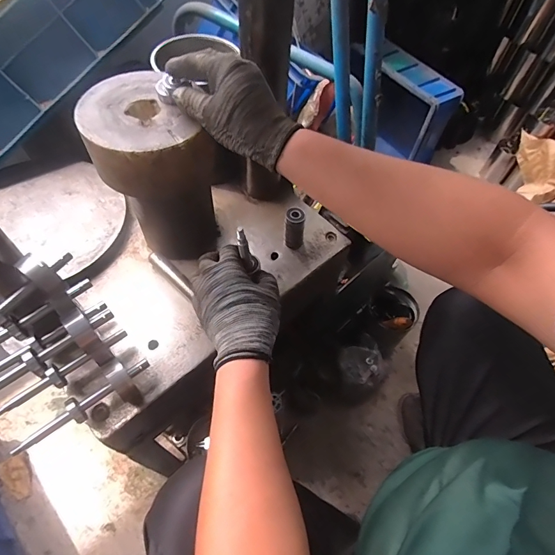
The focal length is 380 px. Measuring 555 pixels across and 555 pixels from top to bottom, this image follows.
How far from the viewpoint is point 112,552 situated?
0.74 meters

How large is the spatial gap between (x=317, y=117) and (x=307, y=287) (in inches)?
14.89

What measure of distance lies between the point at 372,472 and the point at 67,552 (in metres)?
0.64

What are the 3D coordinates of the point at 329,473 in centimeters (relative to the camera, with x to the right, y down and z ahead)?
(11.4, 43.4, 82.3)

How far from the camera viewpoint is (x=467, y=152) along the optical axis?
1484 mm

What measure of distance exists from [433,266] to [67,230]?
522 millimetres

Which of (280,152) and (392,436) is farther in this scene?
(392,436)

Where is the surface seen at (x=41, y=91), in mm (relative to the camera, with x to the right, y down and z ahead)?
(-365, -286, 601)

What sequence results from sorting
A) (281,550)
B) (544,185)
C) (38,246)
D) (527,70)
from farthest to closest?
(527,70) > (544,185) > (38,246) > (281,550)

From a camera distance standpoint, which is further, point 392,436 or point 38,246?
point 392,436

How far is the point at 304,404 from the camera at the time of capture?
0.90 metres

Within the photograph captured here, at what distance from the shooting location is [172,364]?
1.645ft

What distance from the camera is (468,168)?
146.1 cm

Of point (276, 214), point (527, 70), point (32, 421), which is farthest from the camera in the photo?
point (527, 70)

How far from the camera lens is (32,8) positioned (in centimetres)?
55.9

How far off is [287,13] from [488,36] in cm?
124.0

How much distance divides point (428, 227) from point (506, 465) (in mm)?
241

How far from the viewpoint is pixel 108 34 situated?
24.08 inches

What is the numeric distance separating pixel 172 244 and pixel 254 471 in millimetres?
347

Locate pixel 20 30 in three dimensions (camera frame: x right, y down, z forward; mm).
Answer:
(-368, -353, 562)

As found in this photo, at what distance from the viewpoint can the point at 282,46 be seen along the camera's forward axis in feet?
1.57

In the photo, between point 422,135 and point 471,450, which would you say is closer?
point 471,450

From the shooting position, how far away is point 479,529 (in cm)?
31.6
